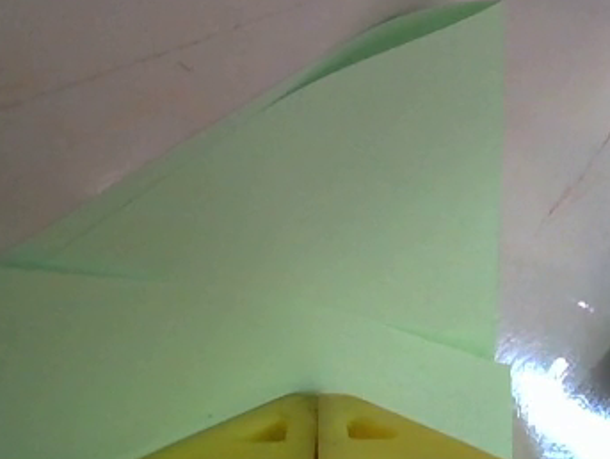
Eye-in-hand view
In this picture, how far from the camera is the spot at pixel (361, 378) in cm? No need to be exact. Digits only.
10
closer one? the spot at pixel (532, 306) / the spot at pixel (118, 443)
spot at pixel (118, 443)
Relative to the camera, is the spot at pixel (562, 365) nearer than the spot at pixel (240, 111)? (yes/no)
No
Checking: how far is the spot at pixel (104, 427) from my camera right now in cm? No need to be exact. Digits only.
7
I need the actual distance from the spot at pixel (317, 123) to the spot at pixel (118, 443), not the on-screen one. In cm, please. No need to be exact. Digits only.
4
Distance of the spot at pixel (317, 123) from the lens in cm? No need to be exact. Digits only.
7
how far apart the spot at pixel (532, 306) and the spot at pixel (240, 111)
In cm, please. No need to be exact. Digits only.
10
